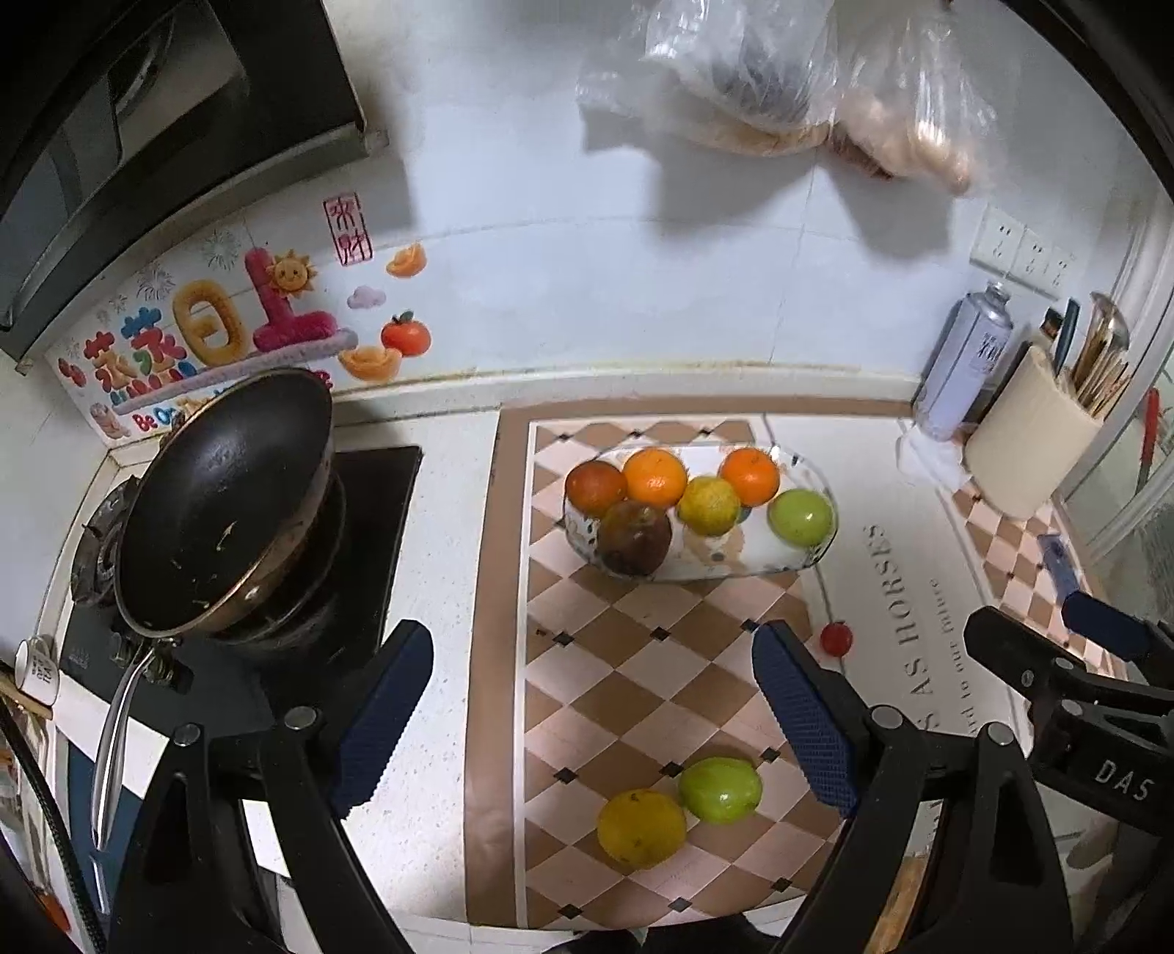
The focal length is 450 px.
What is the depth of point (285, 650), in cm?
35.8
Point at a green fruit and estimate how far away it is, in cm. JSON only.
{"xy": [719, 789], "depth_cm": 25.7}
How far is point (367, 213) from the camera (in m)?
0.340
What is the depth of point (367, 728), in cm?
7.3
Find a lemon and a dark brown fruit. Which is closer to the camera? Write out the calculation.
Lemon: at (642, 823), depth ≈ 23.9 cm
Dark brown fruit: at (633, 541), depth ≈ 36.5 cm
Comparison: 23.9 < 36.5
Closer: lemon
